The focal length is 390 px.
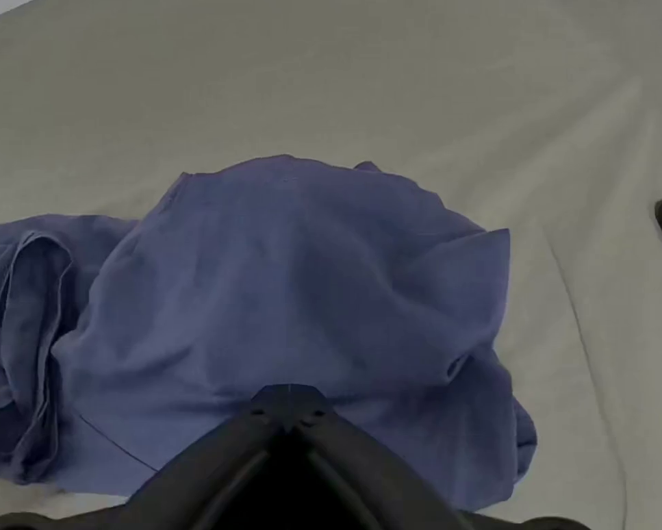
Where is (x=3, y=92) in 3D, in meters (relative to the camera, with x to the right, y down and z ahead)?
(-0.420, -0.211, 0.343)

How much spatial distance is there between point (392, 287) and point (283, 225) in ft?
0.148

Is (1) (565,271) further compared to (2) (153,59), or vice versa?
(2) (153,59)

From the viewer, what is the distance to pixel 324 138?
0.254m

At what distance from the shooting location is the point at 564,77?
0.282m

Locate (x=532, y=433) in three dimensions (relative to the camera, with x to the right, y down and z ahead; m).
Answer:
(0.079, 0.067, 0.132)

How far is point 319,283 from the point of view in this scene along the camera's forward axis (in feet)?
0.430

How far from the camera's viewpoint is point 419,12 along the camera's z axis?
351 millimetres

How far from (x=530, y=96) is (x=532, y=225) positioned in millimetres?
131

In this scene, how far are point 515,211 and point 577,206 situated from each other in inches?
1.85

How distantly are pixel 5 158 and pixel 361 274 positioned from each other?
0.354m

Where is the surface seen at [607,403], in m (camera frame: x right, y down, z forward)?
(0.141, 0.074, 0.160)

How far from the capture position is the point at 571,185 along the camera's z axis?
0.740 feet

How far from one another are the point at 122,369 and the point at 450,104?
0.270 m

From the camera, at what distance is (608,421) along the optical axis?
0.156 m

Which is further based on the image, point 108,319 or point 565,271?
point 565,271

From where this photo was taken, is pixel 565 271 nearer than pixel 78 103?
Yes

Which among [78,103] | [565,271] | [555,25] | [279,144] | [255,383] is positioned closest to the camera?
[255,383]

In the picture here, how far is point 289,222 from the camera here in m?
0.140

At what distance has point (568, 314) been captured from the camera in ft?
0.607

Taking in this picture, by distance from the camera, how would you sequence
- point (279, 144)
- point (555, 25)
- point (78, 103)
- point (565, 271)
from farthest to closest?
point (555, 25), point (78, 103), point (279, 144), point (565, 271)

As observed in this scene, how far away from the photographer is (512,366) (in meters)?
0.174

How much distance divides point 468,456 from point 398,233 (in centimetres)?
8.4
